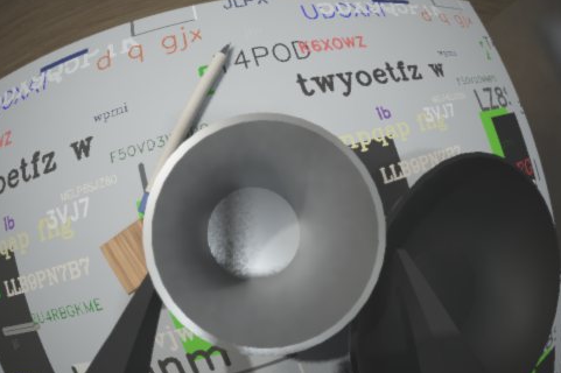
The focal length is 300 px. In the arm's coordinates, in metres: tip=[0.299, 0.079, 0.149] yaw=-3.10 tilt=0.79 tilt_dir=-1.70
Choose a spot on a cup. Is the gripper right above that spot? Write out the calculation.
Cup: pixel (264, 234)
Going straight down, the gripper lands at: (268, 248)
Offset right in the image ≈ -0.003 m
Offset up in the image ≈ 0.008 m
Image right, in the arm's axes = (cos(yaw), sin(yaw)) = (cos(-3.10), sin(-3.10)) = (-0.999, -0.042)
Image up, in the arm's axes = (-sin(yaw), cos(yaw)) = (0.042, -0.999)
Move = offset right × image right + offset up × image up = -0.003 × (-0.999, -0.042) + 0.008 × (0.042, -0.999) = (0.003, -0.008) m
Goal = tip + move = (0.299, 0.079) + (0.003, -0.008) = (0.302, 0.071) m
Distance to move = √(0.003² + (-0.008)²) = 0.009 m
Lined up (within 0.02 m)? 0.009 < 0.02, so yes
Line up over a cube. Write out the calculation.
Cube: pixel (127, 257)
Going straight down, the gripper lands at: (268, 248)
Offset right in the image ≈ -0.075 m
Offset up in the image ≈ -0.005 m
Image right, in the arm's axes = (cos(yaw), sin(yaw)) = (cos(-3.10), sin(-3.10)) = (-0.999, -0.042)
Image up, in the arm's axes = (-sin(yaw), cos(yaw)) = (0.042, -0.999)
Move = offset right × image right + offset up × image up = -0.075 × (-0.999, -0.042) + (-0.005) × (0.042, -0.999) = (0.075, 0.008) m
Goal = tip + move = (0.299, 0.079) + (0.075, 0.008) = (0.374, 0.087) m
Distance to move = √(0.075² + 0.008²) = 0.075 m
Lined up to begin with (within 0.02 m)? 0.075 ≥ 0.02, so no
